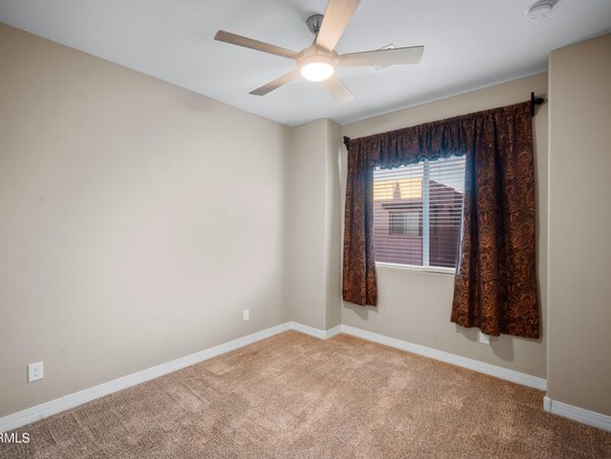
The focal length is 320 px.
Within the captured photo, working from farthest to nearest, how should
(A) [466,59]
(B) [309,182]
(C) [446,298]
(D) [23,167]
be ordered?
(B) [309,182], (C) [446,298], (A) [466,59], (D) [23,167]

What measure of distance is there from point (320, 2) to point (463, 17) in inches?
34.2

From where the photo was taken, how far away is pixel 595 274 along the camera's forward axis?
86.1 inches

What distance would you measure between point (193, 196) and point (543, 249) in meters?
2.99

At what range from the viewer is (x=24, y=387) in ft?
6.73

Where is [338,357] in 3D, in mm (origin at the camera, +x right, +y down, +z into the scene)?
(321, 1251, 3181)

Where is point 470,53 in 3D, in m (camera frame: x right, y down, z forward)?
(1.18, -1.26, 2.36)

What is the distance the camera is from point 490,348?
289cm

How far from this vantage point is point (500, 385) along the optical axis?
2.70m

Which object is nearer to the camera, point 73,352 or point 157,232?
point 73,352

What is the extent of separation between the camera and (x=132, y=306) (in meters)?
2.57

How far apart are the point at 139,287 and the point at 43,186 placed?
0.99 meters

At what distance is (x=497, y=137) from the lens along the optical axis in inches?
111

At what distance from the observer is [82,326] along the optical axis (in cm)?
229

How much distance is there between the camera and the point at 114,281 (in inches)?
96.8

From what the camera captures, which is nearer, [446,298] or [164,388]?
[164,388]

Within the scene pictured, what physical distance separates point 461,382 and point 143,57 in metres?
3.59

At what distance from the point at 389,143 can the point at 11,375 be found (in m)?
3.60

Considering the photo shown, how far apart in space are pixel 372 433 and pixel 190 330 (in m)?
1.78

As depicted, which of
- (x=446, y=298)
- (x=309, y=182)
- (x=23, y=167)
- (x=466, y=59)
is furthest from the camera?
(x=309, y=182)

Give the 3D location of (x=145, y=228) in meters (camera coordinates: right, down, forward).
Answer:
(-1.33, -0.01, 2.64)

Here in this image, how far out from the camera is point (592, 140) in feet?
7.20

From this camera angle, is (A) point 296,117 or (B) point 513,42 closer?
(B) point 513,42
